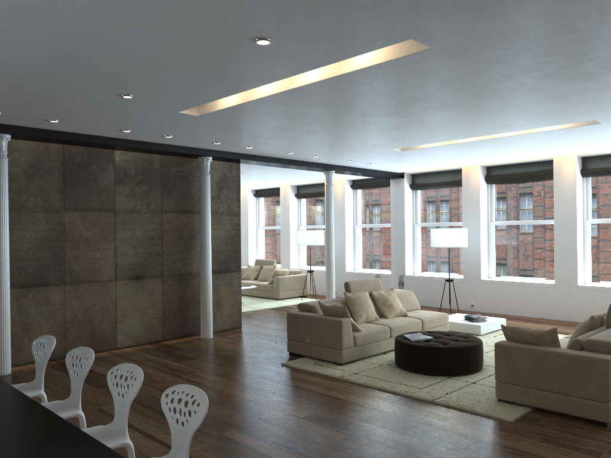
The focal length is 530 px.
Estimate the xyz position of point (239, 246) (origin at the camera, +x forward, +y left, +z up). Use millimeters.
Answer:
(9259, 1154, -308)

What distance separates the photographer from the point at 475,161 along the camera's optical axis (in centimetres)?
1009

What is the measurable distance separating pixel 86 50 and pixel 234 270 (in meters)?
5.73

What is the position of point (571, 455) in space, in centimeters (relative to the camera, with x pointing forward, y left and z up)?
(392, -197, -168)

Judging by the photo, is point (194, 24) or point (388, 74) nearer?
point (194, 24)

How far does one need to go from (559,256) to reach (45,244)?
28.0 feet

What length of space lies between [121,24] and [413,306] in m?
6.48

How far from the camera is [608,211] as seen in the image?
945cm

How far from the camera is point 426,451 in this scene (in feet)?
13.2

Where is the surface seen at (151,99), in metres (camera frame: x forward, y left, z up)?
(5.19, 1.51, 1.27)

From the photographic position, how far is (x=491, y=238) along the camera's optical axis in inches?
431

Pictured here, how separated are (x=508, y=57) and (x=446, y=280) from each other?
6.71 meters

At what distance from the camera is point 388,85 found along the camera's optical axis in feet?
15.7

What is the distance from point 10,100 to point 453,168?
8534 mm

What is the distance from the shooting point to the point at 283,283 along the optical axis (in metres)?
13.0

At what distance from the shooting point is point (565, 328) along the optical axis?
892 cm

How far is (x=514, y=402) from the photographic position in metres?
5.05

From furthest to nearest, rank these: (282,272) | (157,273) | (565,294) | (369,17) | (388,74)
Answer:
(282,272) > (565,294) > (157,273) > (388,74) > (369,17)

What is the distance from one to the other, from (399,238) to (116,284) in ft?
22.0

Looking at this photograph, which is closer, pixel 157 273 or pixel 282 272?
pixel 157 273

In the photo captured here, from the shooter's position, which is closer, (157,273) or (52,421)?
(52,421)

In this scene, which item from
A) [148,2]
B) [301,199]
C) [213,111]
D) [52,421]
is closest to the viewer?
[52,421]

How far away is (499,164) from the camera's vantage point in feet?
35.1
